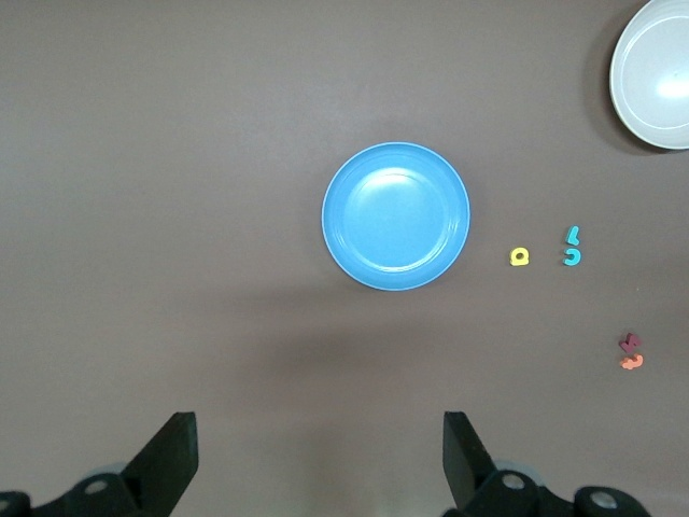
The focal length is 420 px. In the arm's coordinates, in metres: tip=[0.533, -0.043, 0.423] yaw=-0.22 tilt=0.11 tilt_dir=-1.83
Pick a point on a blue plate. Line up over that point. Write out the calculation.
Blue plate: pixel (396, 214)
Spot straight below the gripper: (341, 248)
Error right in the image ≈ 0.076 m
Error up in the image ≈ 0.043 m
Image right, in the arm's axes = (cos(yaw), sin(yaw)) = (cos(-0.22), sin(-0.22)) = (0.976, -0.218)
Image up, in the arm's axes = (-sin(yaw), cos(yaw)) = (0.218, 0.976)
Move = error right × image right + error up × image up = 0.076 × (0.976, -0.218) + 0.043 × (0.218, 0.976) = (0.084, 0.025) m
New position = tip + move = (0.533, -0.043) + (0.084, 0.025) = (0.617, -0.018) m
Length of the move = √(0.084² + 0.025²) = 0.088 m
Lined up already (within 0.02 m)? 0.088 ≥ 0.02, so no
